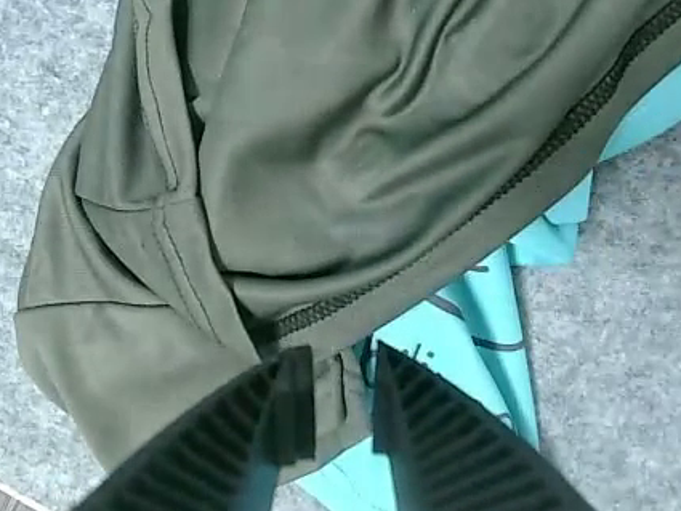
Question: Pixel (164, 404) and pixel (576, 103): which one is nearer to the camera?
Answer: pixel (576, 103)

Question: Check whether the distance from the camera to pixel (55, 138) exceeds 40cm.
Answer: no

Question: Distance of pixel (276, 77) from the lens?
Answer: around 20cm

